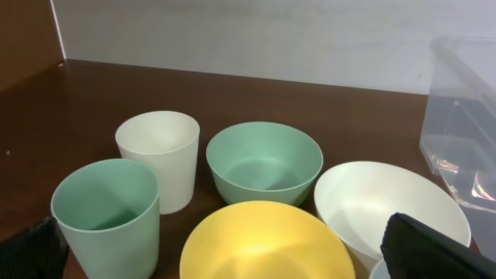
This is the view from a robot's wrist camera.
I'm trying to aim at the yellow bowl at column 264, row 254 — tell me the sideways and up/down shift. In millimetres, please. Right 32 mm / down 161 mm
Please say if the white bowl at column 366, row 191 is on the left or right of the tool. Right
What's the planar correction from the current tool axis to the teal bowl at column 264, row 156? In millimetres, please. Right 44 mm / down 152 mm
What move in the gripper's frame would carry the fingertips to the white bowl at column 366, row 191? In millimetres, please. Right 141 mm / down 147 mm / forward 202 mm
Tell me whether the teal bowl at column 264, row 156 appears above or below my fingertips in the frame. Above
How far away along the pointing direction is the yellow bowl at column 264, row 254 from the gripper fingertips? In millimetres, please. 135 mm
